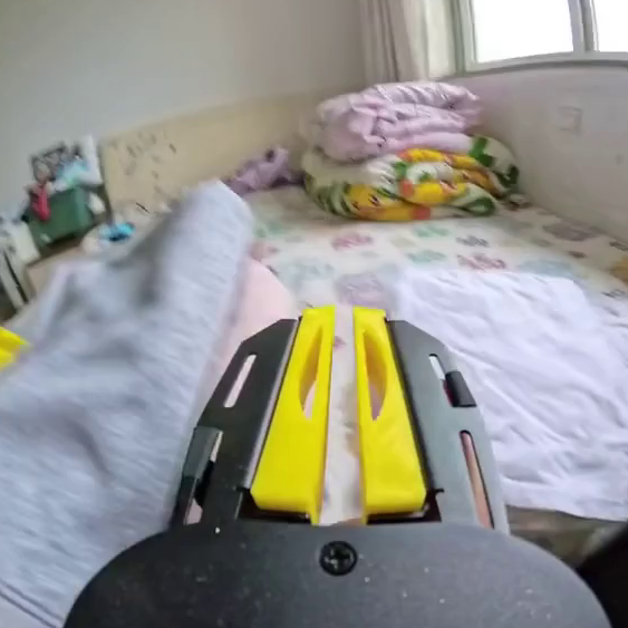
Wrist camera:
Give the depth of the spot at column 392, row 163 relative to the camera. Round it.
1.35 m
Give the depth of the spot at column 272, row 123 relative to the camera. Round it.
2.83 m
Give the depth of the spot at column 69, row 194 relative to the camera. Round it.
2.30 m
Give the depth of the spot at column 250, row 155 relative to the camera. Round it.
2.88 m
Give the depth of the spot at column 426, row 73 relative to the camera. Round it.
1.88 m
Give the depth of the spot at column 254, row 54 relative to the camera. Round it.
2.51 m
